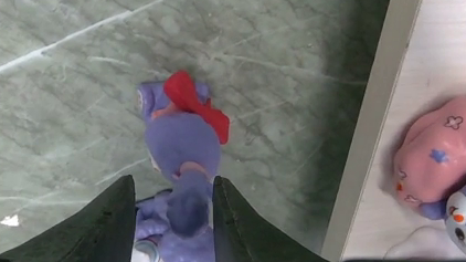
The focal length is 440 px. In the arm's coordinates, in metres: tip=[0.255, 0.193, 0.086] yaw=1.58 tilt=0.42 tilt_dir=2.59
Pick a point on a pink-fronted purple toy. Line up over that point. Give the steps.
Pink-fronted purple toy: at (446, 146)
Spot straight below the gripper: (157, 141)
Error right in the image ≈ 0.097 m
Error up in the image ≈ 0.010 m
Image right, in the arm's axes = (cos(yaw), sin(yaw)) = (cos(1.58), sin(1.58)) = (-0.009, 1.000)
Image up, in the arm's axes = (-sin(yaw), cos(yaw)) = (-1.000, -0.009)
Move = error right * image right + error up * image up = 0.097 * (-0.009, 1.000) + 0.010 * (-1.000, -0.009) = (-0.011, 0.097) m
Target = tip + move = (0.255, 0.193) + (-0.011, 0.097) = (0.244, 0.290) m
Length of the move = sqrt((-0.011)^2 + 0.097^2) = 0.098 m
Lined up before the move (within 0.02 m)? 0.098 >= 0.02, so no
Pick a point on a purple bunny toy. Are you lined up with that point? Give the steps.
Purple bunny toy: at (186, 131)
Spot straight below the gripper: (157, 141)
Error right in the image ≈ 0.012 m
Error up in the image ≈ 0.003 m
Image right, in the arm's axes = (cos(yaw), sin(yaw)) = (cos(1.58), sin(1.58)) = (-0.009, 1.000)
Image up, in the arm's axes = (-sin(yaw), cos(yaw)) = (-1.000, -0.009)
Move = error right * image right + error up * image up = 0.012 * (-0.009, 1.000) + 0.003 * (-1.000, -0.009) = (-0.003, 0.012) m
Target = tip + move = (0.255, 0.193) + (-0.003, 0.012) = (0.252, 0.205) m
Length of the move = sqrt((-0.003)^2 + 0.012^2) = 0.012 m
Lined up (within 0.02 m)? 0.012 < 0.02, so yes
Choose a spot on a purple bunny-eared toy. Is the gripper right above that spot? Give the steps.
Purple bunny-eared toy: at (188, 257)
Spot straight below the gripper: (157, 141)
Error right in the image ≈ 0.011 m
Error up in the image ≈ -0.063 m
Image right, in the arm's axes = (cos(yaw), sin(yaw)) = (cos(1.58), sin(1.58)) = (-0.009, 1.000)
Image up, in the arm's axes = (-sin(yaw), cos(yaw)) = (-1.000, -0.009)
Move = error right * image right + error up * image up = 0.011 * (-0.009, 1.000) + (-0.063) * (-1.000, -0.009) = (0.063, 0.012) m
Target = tip + move = (0.255, 0.193) + (0.063, 0.012) = (0.318, 0.205) m
Length of the move = sqrt(0.063^2 + 0.012^2) = 0.064 m
Lined up (within 0.02 m)? 0.064 >= 0.02, so no
